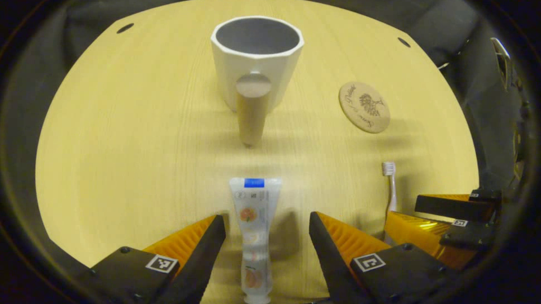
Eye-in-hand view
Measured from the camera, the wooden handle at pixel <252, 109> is 0.11 metres away.
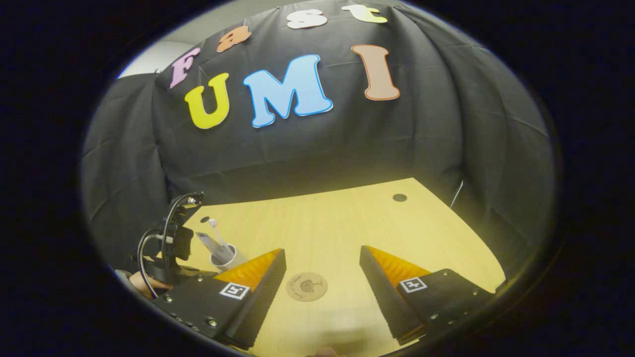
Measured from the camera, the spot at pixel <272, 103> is 0.56 metres away.
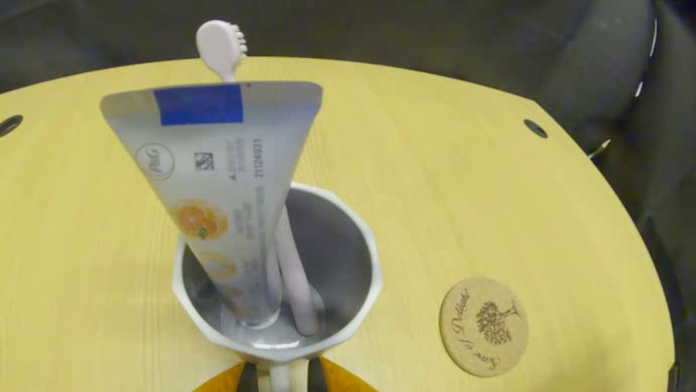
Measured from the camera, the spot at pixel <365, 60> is 0.54 metres away.
